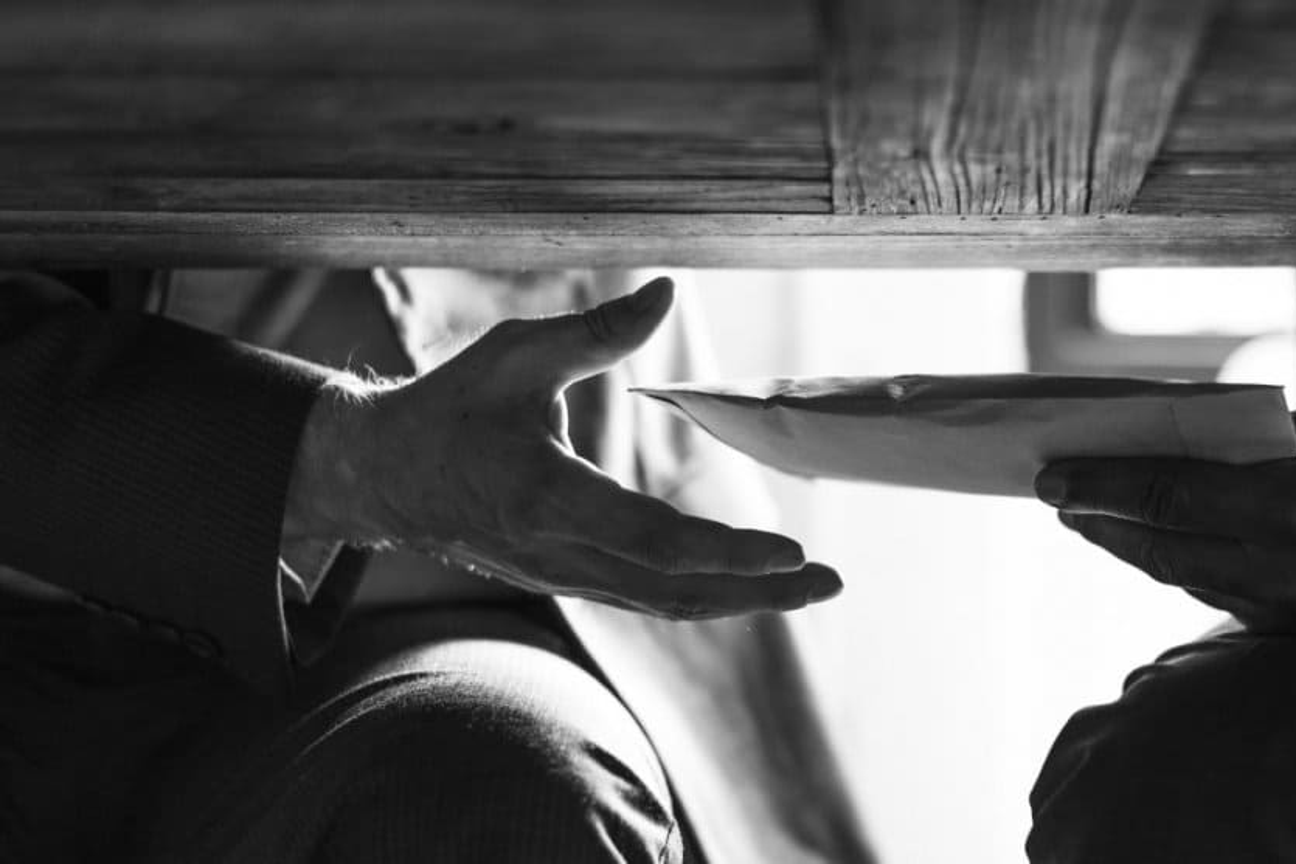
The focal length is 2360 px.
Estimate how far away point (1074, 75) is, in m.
0.665
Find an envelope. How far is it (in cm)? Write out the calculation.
Position in the image: (978, 424)
Edge pixels: (634, 390), (1290, 424)
Size in pixels = √((1290 − 634)² + (424 − 390)²) = 657 px
Actual size ≈ 22.5 cm
Depth = focal length × actual size / size in pixels = 2360 × 22.5 / 657 = 80.8 cm
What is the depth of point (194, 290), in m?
1.080
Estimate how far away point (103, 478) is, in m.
0.868
